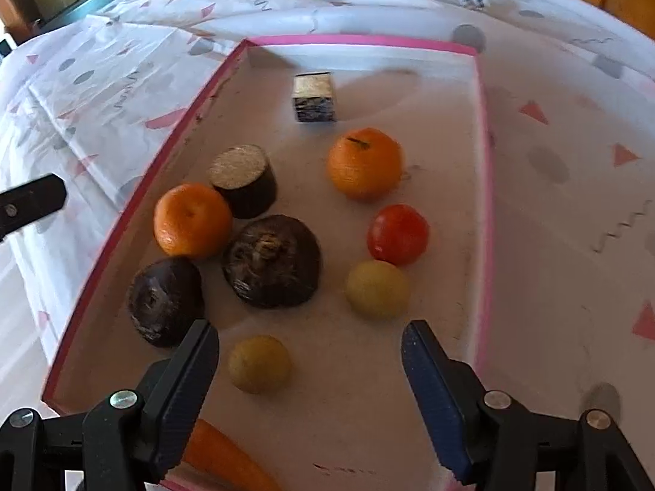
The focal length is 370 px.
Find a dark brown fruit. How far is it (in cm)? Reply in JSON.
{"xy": [272, 262], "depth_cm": 16.1}
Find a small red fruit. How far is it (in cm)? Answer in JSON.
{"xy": [399, 231], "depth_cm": 16.3}
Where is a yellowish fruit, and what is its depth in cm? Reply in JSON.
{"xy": [379, 291], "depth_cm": 15.3}
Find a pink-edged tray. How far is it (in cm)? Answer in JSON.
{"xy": [342, 438], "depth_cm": 13.9}
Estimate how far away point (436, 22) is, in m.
0.275
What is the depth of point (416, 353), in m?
0.098
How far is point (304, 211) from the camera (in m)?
0.205
